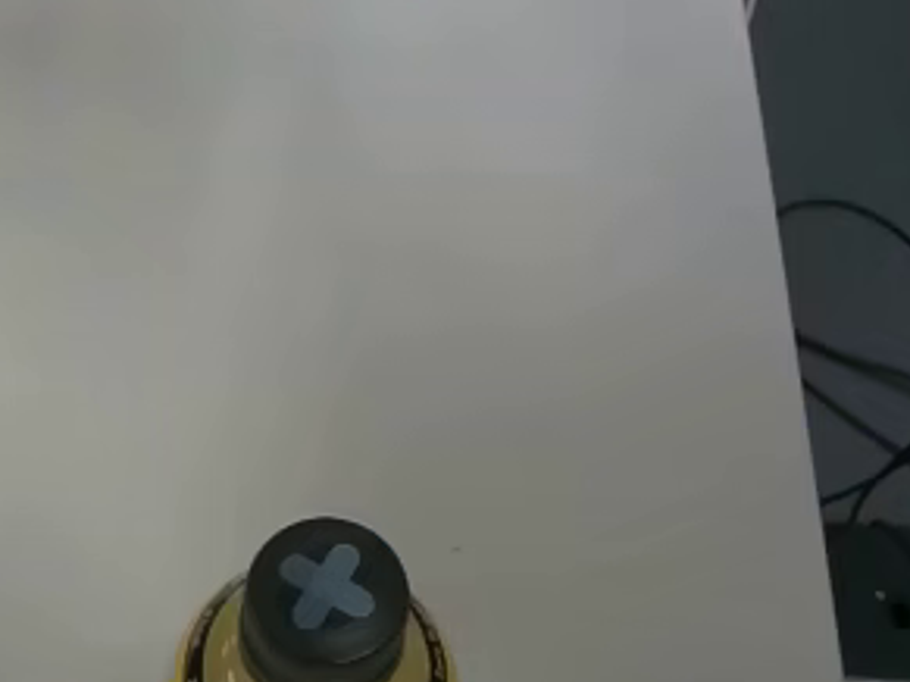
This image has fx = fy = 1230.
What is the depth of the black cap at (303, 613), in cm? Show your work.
Real size ≈ 2.9 cm
Endpoints: (242, 613), (408, 613)
Size in pixels = 408 − 242 = 166 px
Distance from the camera = focal length × real size ÷ size in pixels = 1230 × 2.9 ÷ 166 = 21.5 cm
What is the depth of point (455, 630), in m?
0.436
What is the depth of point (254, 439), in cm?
47.0
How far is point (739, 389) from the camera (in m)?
0.490
